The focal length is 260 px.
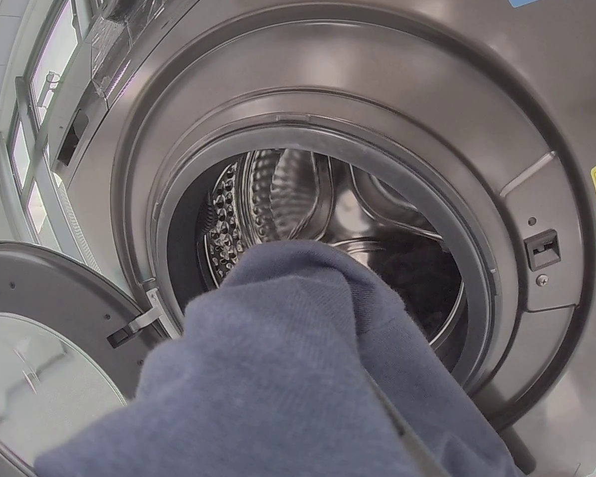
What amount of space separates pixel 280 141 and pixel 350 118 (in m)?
0.047

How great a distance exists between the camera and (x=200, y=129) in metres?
0.187

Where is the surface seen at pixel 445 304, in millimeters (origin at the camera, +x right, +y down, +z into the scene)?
(201, 95, 323)

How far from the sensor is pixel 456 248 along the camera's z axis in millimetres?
142

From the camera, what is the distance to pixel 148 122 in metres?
0.202

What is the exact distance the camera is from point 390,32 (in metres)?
0.109

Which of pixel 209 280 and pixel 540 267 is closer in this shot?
pixel 540 267

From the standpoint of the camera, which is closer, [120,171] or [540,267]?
[540,267]

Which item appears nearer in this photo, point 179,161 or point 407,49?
point 407,49

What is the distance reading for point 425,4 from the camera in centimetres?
9.4

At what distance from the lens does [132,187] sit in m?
0.245

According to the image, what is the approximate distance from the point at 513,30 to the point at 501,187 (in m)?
0.089

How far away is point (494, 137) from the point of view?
4.41 inches

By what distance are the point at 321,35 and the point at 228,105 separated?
3.23 inches

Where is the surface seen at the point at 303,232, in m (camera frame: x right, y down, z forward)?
(0.011, -0.011, 0.510)

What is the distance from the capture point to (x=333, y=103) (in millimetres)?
142

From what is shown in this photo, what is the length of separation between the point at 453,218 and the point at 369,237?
1.047 feet

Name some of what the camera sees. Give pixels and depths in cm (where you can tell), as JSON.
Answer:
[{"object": "navy garment", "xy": [282, 415]}, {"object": "drum", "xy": [321, 227], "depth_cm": 48.4}]
